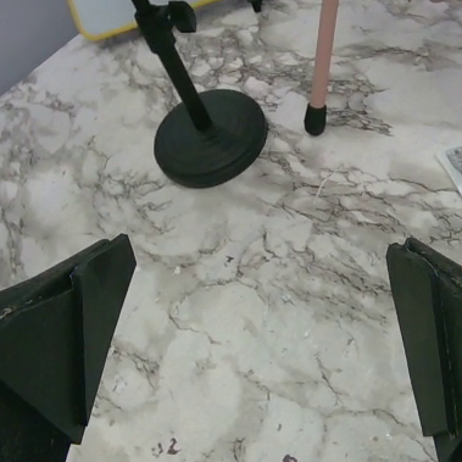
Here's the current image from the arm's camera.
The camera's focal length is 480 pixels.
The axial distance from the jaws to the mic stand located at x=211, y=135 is 24cm.
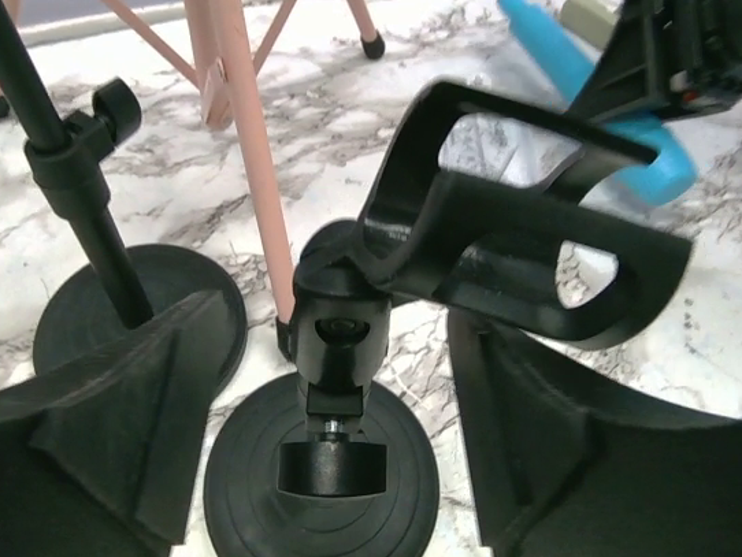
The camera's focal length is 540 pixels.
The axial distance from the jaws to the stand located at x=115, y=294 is 6cm.
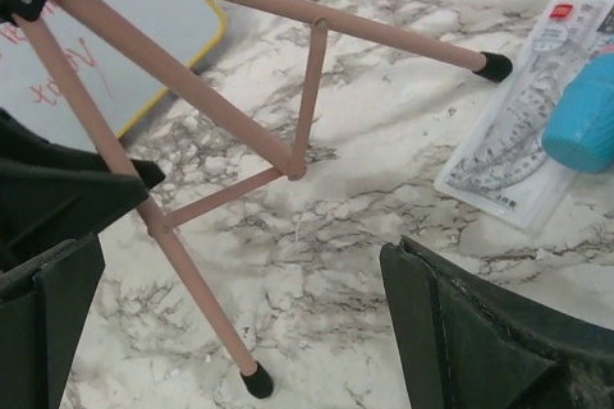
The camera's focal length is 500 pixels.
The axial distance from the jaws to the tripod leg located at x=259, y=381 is 5cm.
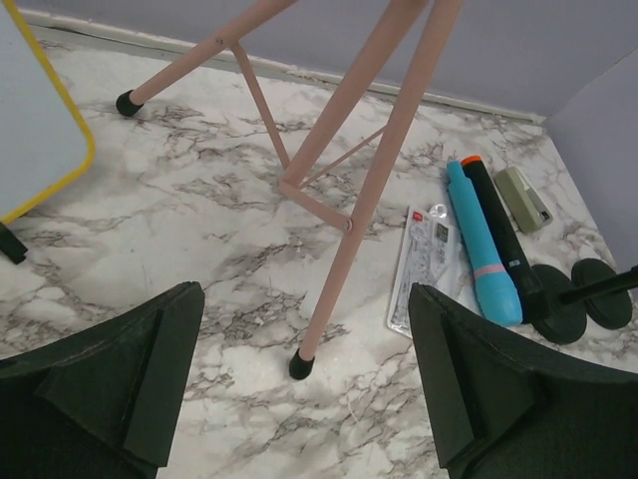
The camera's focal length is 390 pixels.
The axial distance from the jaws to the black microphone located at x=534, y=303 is 16cm.
